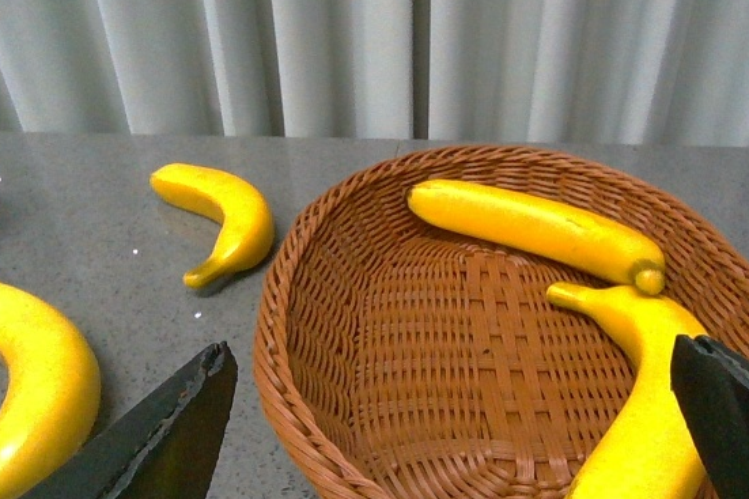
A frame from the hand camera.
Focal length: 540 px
With one ping from a sonar on the camera, would it pick up the echo off the small banana at column 46, row 415 after the one off the larger banana at column 560, row 231?
No

To narrow the gap between the larger banana at column 560, row 231 and the small banana at column 46, row 415 by nudging only the small banana at column 46, row 415, which side of the small banana at column 46, row 415 do you touch, right or left, in the camera's view?
Left

To stop the small banana at column 46, row 415 from being pushed sideways into the larger banana at column 560, row 231, which side of the small banana at column 46, row 415 should a stopper go on, right or left, as the camera sees it?
Right

